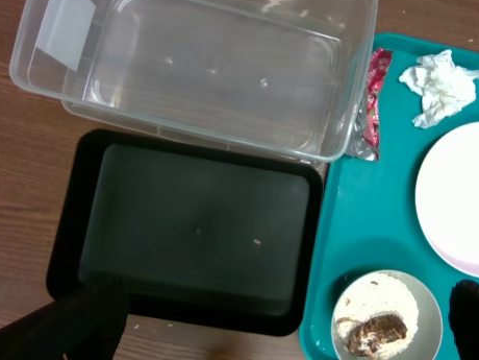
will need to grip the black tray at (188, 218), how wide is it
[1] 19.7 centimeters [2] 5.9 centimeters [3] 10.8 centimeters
1
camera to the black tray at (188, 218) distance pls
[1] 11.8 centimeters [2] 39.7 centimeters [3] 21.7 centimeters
2
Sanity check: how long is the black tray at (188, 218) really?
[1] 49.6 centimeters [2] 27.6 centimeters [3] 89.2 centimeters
2
